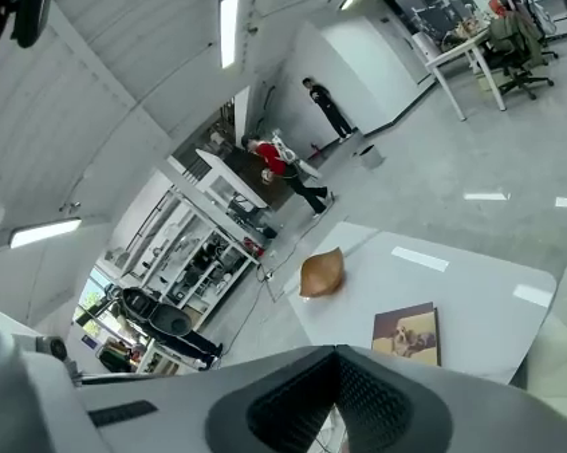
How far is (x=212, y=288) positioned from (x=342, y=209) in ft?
9.60

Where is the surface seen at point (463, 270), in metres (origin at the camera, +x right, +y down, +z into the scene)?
(0.425, 0.099, 0.356)

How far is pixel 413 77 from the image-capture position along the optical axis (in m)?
3.45

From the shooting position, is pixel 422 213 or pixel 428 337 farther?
pixel 422 213

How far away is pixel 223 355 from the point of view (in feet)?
7.75

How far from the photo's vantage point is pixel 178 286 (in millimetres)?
3840

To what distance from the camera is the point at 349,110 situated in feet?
13.73

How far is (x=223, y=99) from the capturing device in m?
3.86

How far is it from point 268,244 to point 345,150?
104.44 inches

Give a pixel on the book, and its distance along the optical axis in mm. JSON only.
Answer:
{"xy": [408, 334], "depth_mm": 344}

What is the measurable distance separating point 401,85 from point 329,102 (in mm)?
1683

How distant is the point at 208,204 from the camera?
388.6 cm

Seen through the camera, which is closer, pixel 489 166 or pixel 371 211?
pixel 489 166

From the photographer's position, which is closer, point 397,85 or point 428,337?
point 428,337

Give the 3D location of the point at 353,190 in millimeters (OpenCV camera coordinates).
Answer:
(914, -493, 2605)

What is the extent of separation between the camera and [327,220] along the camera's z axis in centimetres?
259.5

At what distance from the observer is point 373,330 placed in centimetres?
43.0

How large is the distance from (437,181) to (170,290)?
4552mm
